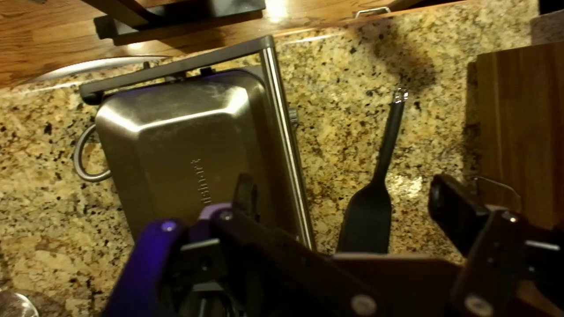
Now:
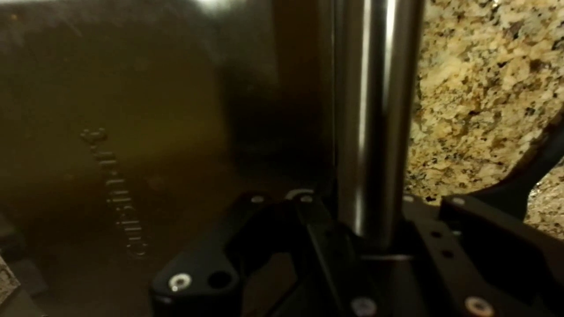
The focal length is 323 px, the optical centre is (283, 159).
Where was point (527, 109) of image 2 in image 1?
[367, 143]
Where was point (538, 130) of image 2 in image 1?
[377, 152]
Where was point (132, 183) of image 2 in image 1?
[208, 179]
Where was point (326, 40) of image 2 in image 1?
[269, 120]
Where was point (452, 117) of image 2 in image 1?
[336, 152]
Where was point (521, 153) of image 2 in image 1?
[374, 164]
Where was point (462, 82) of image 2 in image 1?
[335, 135]
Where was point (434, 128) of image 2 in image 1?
[330, 159]
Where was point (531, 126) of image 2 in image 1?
[372, 150]
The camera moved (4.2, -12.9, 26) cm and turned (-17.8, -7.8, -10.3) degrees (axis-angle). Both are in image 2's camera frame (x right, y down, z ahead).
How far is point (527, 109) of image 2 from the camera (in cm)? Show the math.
In image 1: (367, 143)
Lens distortion: small
Corrected for the turn = (367, 143) rotated by (17.8, 7.8, 10.3) degrees = (434, 56)
Shift in x = 434 − 527 = -93 px
Pixels from centre = 434 − 283 = 151 px
Depth = (focal length × move right − pixels from centre × move ahead) / shift = (323 × 4.2 − 151 × 26) / (-93) = (1356.6 − 3926) / (-93) = -2569.4 / (-93) = 27.6 cm
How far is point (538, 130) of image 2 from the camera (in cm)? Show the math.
In image 1: (377, 152)
Lens distortion: small
Corrected for the turn = (377, 152) rotated by (17.8, 7.8, 10.3) degrees = (443, 68)
Shift in x = 443 − 538 = -95 px
Pixels from centre = 443 − 283 = 160 px
Depth = (focal length × move right − pixels from centre × move ahead) / shift = (323 × 4.2 − 160 × 26) / (-95) = (1356.6 − 4160) / (-95) = -2803.4 / (-95) = 29.5 cm
